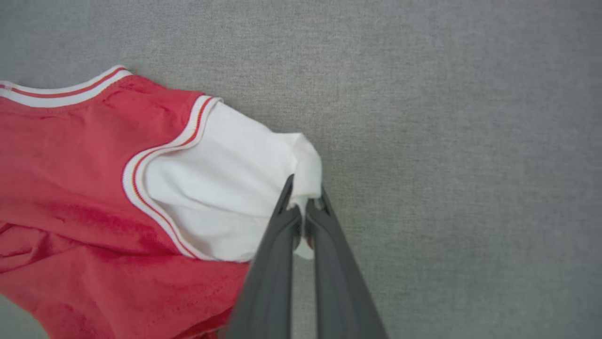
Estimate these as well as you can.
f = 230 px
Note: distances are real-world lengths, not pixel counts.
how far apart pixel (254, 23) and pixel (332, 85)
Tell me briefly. Just about 8.3 cm.
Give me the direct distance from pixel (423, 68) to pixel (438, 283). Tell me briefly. roughly 14.4 cm
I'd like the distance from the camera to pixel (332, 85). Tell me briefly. 16.4 cm from the camera.
